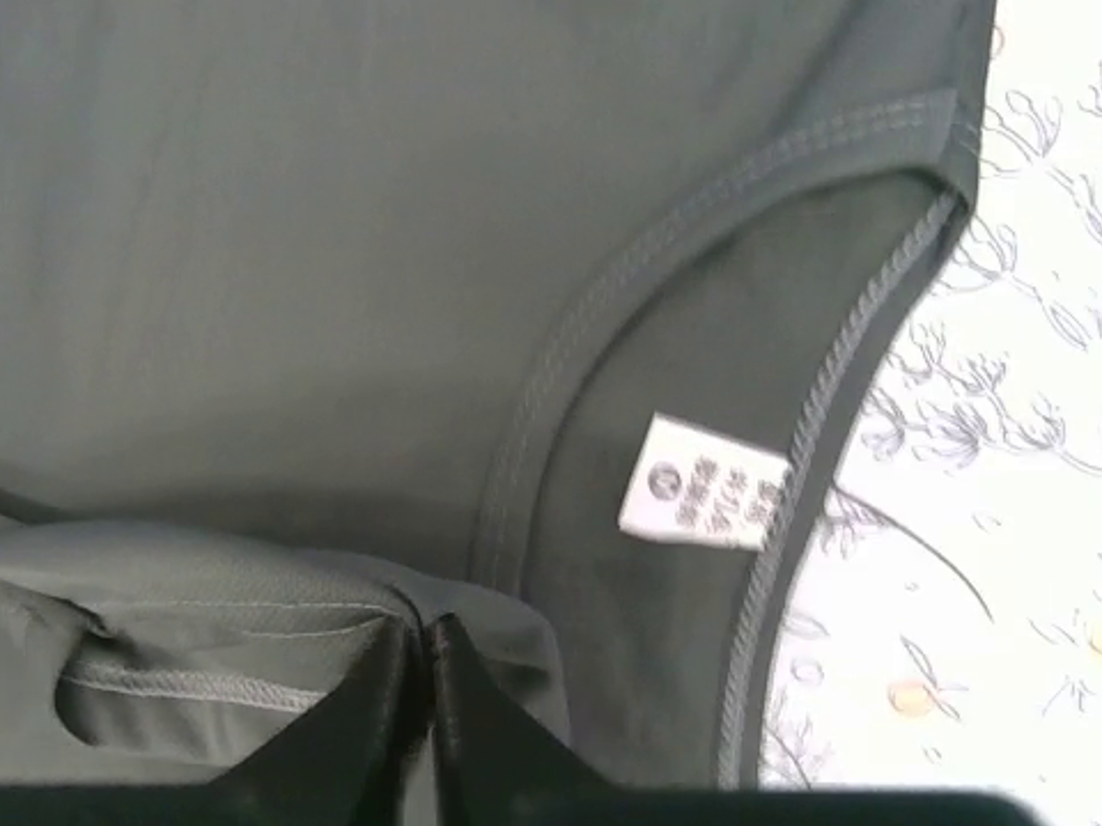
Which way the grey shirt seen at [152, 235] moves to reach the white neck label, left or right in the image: right.
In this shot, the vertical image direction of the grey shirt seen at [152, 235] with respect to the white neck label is up.
